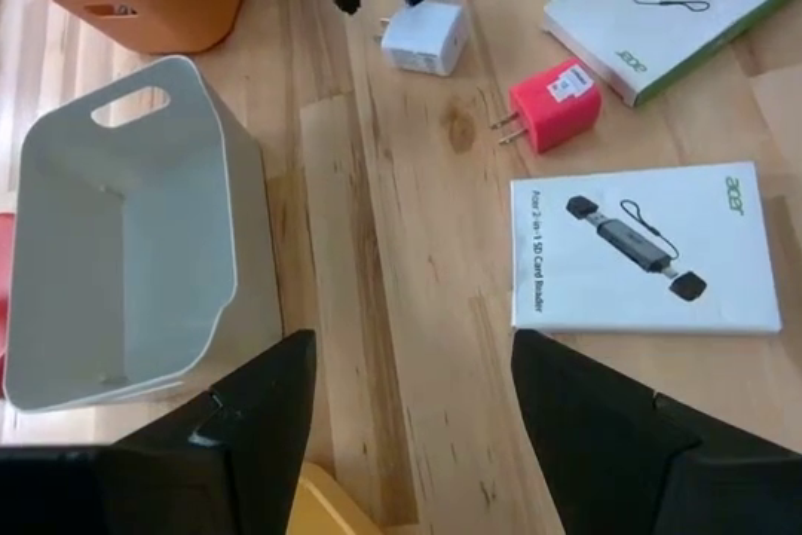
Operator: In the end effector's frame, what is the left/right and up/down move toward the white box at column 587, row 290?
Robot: In gripper coordinates, pointing the fingers straight at the white box at column 587, row 290 calls for a shift of 9.5 cm right and 3.7 cm down.
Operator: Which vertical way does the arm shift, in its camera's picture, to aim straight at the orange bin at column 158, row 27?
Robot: Shift up, then it points at the orange bin at column 158, row 27.
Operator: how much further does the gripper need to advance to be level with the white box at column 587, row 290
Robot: Estimated 13.1 cm.
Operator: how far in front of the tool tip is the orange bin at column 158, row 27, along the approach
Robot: 31.9 cm in the pointing direction.
